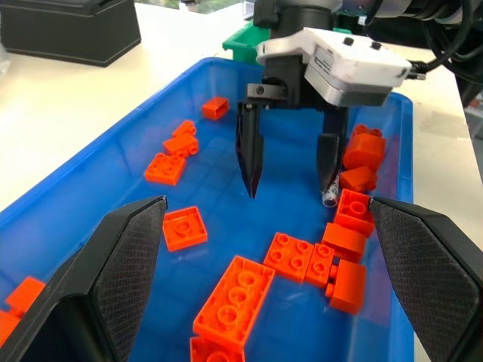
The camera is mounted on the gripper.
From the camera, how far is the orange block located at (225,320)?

17 centimetres.

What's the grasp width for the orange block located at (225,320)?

3 centimetres.

